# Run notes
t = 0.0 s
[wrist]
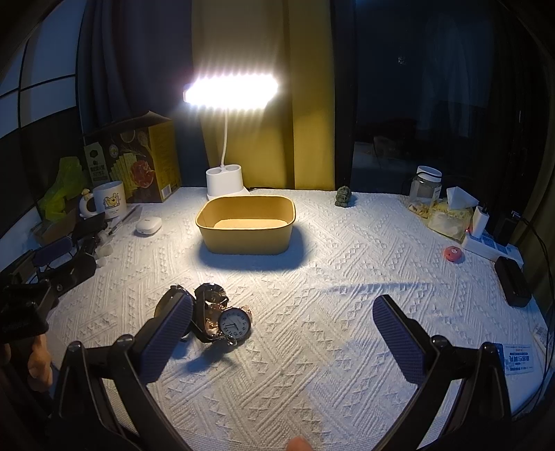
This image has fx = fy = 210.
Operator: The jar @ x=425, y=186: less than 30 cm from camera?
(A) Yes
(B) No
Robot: (B)
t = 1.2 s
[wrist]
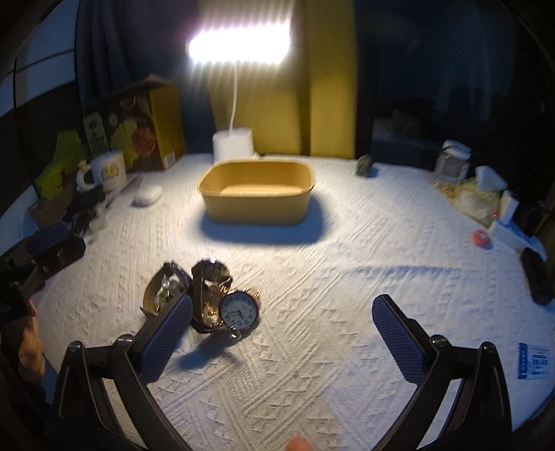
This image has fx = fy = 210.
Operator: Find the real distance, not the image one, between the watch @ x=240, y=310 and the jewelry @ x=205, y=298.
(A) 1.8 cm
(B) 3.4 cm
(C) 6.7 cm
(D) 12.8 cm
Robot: (B)
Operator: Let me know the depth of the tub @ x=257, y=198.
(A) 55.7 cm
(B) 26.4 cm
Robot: (B)
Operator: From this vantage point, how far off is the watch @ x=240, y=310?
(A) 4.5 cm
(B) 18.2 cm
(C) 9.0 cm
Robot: (B)
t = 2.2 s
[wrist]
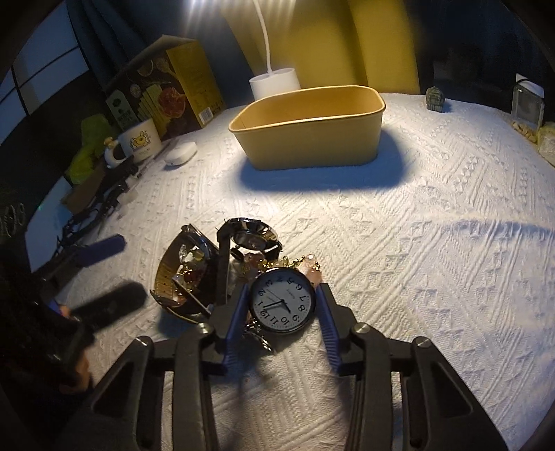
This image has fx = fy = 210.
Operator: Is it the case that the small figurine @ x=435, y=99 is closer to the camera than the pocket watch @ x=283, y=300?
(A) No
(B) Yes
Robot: (A)
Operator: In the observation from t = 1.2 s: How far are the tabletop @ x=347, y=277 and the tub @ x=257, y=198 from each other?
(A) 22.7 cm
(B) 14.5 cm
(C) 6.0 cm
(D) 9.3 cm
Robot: (B)
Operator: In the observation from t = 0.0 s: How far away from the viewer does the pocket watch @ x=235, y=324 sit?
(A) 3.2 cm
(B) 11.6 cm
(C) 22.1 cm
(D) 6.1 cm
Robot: (C)
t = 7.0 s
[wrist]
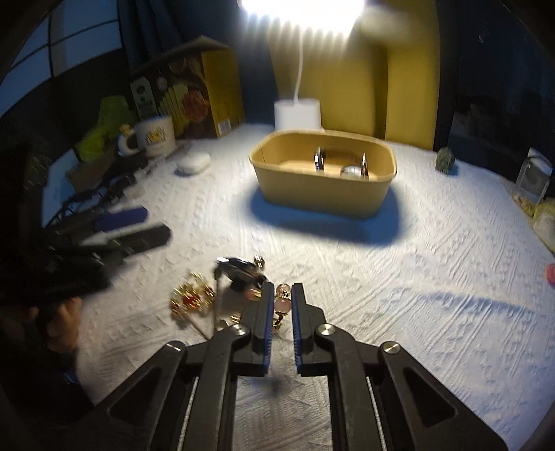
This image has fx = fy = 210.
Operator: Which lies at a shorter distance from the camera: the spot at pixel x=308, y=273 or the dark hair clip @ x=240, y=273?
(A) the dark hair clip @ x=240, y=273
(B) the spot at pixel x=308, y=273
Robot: (A)
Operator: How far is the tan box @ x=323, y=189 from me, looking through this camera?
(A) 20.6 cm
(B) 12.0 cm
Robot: (A)
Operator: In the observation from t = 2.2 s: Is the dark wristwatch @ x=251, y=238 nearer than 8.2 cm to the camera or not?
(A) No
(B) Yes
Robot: (A)
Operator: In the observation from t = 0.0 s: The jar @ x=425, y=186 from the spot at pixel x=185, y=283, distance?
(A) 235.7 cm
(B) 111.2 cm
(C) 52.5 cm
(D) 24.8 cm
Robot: (C)
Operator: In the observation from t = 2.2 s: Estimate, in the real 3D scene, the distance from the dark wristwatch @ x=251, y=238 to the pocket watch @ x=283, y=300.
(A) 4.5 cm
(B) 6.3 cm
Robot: (A)
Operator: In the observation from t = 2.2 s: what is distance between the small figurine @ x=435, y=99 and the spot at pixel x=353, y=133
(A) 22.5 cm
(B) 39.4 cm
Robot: (A)
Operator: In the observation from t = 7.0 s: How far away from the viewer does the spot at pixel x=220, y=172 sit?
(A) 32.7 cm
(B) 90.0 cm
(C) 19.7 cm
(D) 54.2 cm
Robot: (A)
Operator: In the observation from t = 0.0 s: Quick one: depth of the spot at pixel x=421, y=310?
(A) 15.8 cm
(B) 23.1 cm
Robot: (B)
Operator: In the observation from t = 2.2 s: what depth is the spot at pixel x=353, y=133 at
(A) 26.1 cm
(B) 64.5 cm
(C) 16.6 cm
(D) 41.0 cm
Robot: (C)
